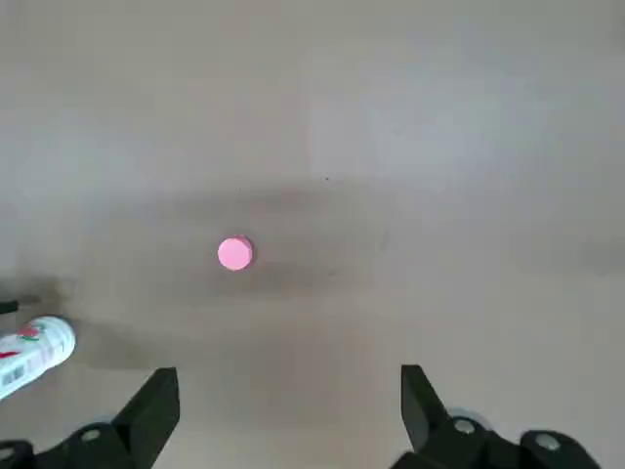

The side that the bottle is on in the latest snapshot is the left.
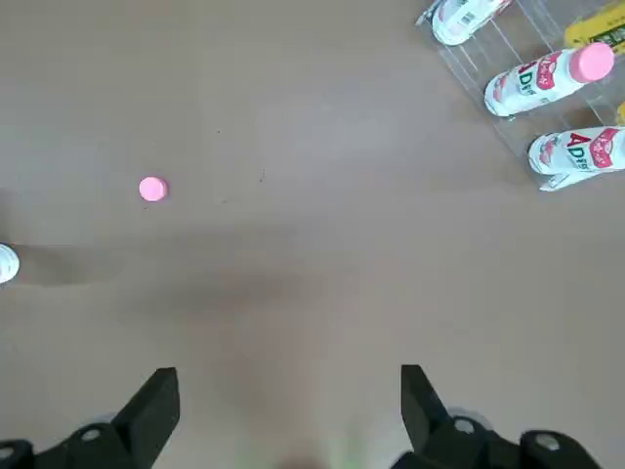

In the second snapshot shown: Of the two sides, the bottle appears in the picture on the right.
